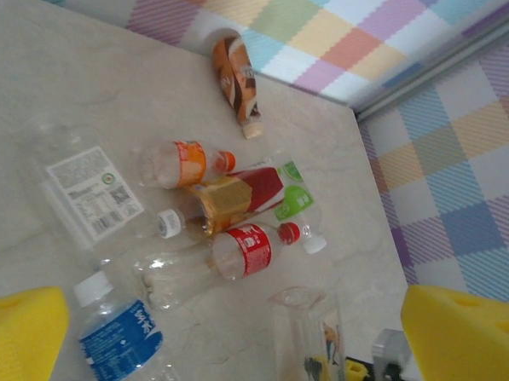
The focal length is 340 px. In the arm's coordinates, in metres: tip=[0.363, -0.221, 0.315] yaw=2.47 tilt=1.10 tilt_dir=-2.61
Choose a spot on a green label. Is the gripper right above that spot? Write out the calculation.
Green label: pixel (297, 199)
Spot straight below the gripper: (45, 352)
Error right in the image ≈ 0.276 m
Error up in the image ≈ 0.202 m
Image right, in the arm's axes = (cos(yaw), sin(yaw)) = (cos(2.47), sin(2.47)) = (-0.783, 0.622)
Image up, in the arm's axes = (-sin(yaw), cos(yaw)) = (-0.622, -0.783)
Move = error right × image right + error up × image up = 0.276 × (-0.783, 0.622) + 0.202 × (-0.622, -0.783) = (-0.342, 0.014) m
New position = tip + move = (0.363, -0.221) + (-0.342, 0.014) = (0.021, -0.207) m
Length of the move = √((-0.342)² + 0.014²) = 0.342 m
Lined up (within 0.02 m)? 0.342 ≥ 0.02, so no
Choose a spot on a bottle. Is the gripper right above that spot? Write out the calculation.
Bottle: pixel (174, 164)
Spot straight below the gripper: (45, 352)
Error right in the image ≈ 0.080 m
Error up in the image ≈ 0.197 m
Image right, in the arm's axes = (cos(yaw), sin(yaw)) = (cos(2.47), sin(2.47)) = (-0.783, 0.622)
Image up, in the arm's axes = (-sin(yaw), cos(yaw)) = (-0.622, -0.783)
Move = error right × image right + error up × image up = 0.080 × (-0.783, 0.622) + 0.197 × (-0.622, -0.783) = (-0.185, -0.104) m
New position = tip + move = (0.363, -0.221) + (-0.185, -0.104) = (0.178, -0.325) m
Length of the move = √((-0.185)² + (-0.104)²) = 0.212 m
Lined up (within 0.02 m)? 0.212 ≥ 0.02, so no
